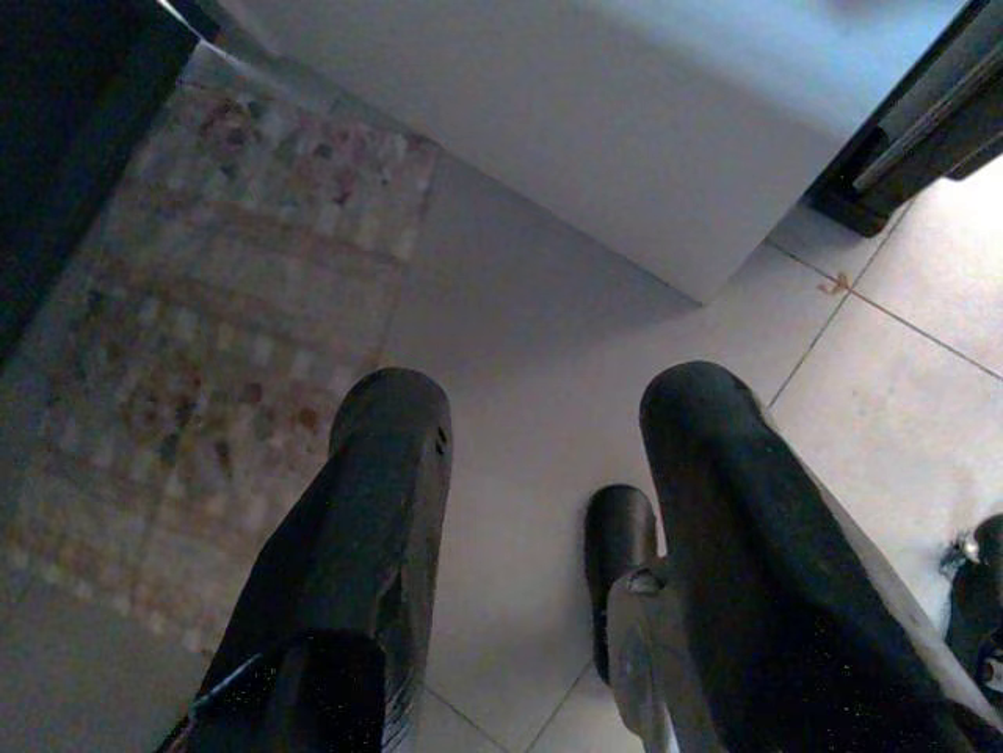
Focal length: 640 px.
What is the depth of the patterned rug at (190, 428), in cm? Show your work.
Real size ≈ 60.5 cm
Edges: (132, 616), (290, 107)
Size in pixels = √((290 − 132)² + (616 − 107)²) = 533 px
Depth = focal length × real size / size in pixels = 640 × 60.5 / 533 = 72.6 cm
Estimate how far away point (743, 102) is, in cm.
25.5
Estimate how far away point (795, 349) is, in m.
0.601
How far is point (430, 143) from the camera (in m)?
0.682
